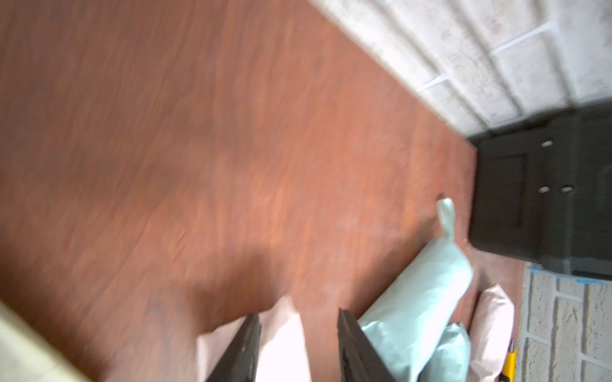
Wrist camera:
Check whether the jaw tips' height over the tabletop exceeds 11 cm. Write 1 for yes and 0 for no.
0.
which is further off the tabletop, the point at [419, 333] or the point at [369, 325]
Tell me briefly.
Of the point at [419, 333] and the point at [369, 325], the point at [419, 333] is higher.
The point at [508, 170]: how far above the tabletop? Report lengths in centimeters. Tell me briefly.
Measured up from the tabletop, the point at [508, 170] is at 4.6 cm.
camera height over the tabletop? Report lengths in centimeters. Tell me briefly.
The lens's height over the tabletop is 16.0 cm.
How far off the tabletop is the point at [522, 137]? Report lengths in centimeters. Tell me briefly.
Measured up from the tabletop, the point at [522, 137] is at 6.0 cm.
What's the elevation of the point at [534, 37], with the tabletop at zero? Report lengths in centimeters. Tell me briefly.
The point at [534, 37] is 9.7 cm above the tabletop.
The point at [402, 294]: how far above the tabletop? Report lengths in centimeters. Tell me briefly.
Relative to the tabletop, the height of the point at [402, 294] is 2.9 cm.
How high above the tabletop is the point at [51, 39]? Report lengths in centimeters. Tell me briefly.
Measured up from the tabletop, the point at [51, 39] is at 0.0 cm.
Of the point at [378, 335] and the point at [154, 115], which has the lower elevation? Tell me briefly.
The one that's lower is the point at [154, 115].
